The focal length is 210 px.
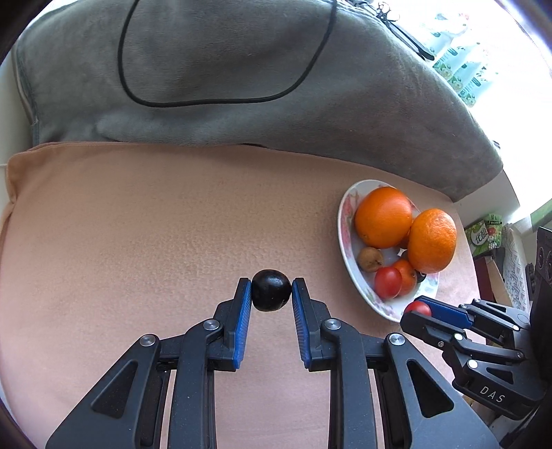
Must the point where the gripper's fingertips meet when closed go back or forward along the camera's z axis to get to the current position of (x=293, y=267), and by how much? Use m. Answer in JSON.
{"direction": "forward", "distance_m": 0.068}

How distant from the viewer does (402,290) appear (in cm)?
19.6

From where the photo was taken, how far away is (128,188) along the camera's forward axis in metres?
0.18

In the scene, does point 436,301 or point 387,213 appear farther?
point 387,213

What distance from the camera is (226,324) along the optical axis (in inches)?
3.16

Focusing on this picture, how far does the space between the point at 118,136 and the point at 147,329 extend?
0.20 metres

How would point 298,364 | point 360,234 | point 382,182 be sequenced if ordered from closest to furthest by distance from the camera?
1. point 298,364
2. point 360,234
3. point 382,182

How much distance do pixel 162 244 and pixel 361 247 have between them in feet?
0.66

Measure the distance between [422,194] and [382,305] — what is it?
26.5 cm

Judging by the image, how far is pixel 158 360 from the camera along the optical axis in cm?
6.0

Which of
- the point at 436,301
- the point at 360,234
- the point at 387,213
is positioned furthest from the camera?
the point at 360,234

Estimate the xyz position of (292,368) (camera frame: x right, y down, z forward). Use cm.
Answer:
(1.8, 12.2, 15.7)

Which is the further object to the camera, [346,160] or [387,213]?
[346,160]

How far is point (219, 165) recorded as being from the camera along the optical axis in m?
0.22

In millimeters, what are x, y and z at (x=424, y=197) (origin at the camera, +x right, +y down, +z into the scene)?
(286, -61, 323)

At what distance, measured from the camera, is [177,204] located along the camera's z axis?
0.622 feet

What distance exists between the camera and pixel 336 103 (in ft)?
0.55

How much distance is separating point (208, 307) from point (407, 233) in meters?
0.21

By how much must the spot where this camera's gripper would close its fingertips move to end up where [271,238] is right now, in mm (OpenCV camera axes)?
(0, -26, 74)

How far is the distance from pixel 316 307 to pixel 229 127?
18.3cm

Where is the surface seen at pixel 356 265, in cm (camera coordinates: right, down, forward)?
(8.3, 3.6, 19.8)

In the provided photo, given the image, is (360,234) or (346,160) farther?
(346,160)

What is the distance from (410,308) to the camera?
0.429 feet

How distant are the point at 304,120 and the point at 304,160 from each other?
2.76 inches

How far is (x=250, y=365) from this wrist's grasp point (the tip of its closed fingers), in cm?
8.2

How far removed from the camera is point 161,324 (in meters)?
0.14

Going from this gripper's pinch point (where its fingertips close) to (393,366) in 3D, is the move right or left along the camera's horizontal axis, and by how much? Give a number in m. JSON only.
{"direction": "right", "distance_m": 0.042}
